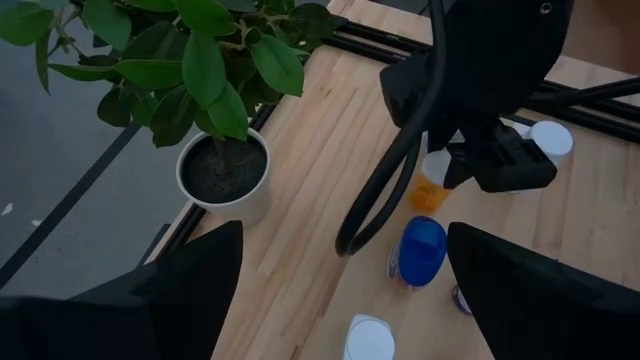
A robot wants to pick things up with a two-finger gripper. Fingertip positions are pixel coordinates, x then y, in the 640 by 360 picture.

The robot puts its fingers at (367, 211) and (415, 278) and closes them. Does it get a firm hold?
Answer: No

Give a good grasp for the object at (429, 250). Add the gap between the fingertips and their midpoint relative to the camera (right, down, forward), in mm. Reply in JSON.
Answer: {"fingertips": [[386, 250], [446, 257]], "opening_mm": 59, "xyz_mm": [94, 71, 321]}

